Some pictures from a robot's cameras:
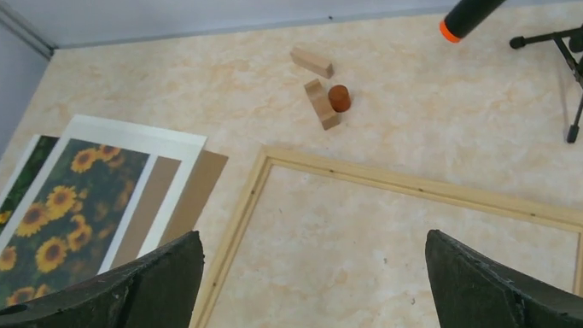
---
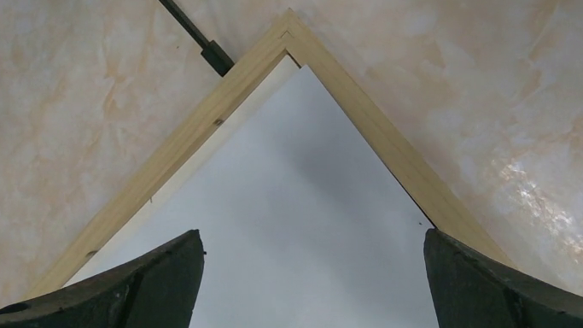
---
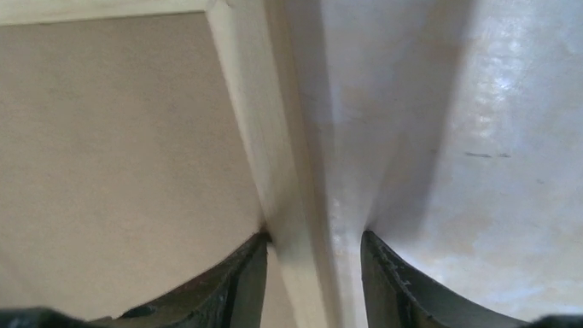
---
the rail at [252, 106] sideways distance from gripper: Left 1.7 centimeters
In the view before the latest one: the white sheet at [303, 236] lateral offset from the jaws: Left 0.7 centimeters
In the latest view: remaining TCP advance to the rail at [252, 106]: 0.9 centimeters
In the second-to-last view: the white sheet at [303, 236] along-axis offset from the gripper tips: 3.2 centimeters
